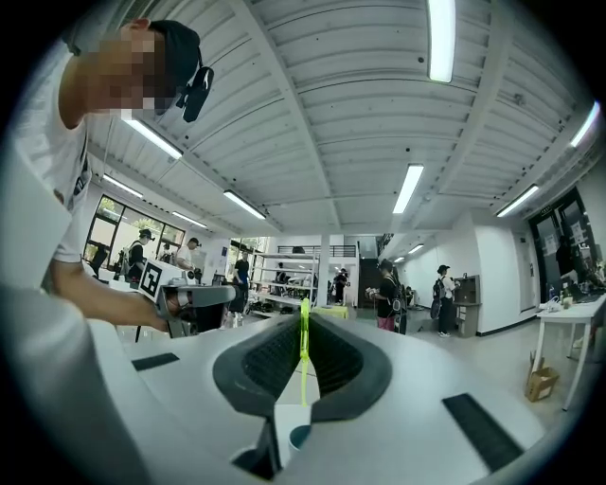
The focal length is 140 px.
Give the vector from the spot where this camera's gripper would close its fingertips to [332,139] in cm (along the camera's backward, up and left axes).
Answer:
(-155.8, 145.0, -37.7)

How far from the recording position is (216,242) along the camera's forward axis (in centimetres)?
561.1

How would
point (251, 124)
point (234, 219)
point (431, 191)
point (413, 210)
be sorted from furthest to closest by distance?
point (234, 219)
point (413, 210)
point (431, 191)
point (251, 124)

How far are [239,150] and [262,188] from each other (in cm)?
102.1

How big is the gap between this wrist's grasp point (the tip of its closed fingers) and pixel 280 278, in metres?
4.462

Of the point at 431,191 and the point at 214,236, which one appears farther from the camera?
the point at 214,236

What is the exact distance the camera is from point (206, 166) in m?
2.157

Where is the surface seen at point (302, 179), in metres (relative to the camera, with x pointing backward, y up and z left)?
(-2.495, 1.174, 0.050)

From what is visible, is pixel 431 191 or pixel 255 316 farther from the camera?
pixel 255 316

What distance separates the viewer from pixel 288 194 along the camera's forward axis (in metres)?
2.995

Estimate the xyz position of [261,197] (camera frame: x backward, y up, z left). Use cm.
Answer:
(-315.8, 106.6, 100.6)

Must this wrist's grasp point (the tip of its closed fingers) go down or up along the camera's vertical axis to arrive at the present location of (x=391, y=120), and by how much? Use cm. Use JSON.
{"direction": "up", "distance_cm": 151.1}

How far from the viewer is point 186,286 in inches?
8.64

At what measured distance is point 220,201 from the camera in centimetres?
335.3

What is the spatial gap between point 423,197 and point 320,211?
230.0cm

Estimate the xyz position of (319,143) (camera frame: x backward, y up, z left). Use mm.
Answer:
(-1751, 1390, -198)

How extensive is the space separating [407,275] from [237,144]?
770.4cm

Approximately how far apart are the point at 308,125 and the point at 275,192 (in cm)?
173.7

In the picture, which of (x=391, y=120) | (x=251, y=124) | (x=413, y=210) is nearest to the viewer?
(x=391, y=120)

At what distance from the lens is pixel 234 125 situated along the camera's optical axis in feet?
4.865

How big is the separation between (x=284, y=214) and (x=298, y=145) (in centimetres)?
226.8

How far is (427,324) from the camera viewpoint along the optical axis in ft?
9.042

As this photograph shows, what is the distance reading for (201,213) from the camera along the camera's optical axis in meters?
3.869

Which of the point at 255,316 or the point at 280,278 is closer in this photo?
the point at 255,316

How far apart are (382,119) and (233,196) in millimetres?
2637

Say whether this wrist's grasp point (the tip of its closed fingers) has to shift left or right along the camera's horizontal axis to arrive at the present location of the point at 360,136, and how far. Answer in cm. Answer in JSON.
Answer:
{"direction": "right", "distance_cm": 72.7}

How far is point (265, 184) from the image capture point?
2.698 metres
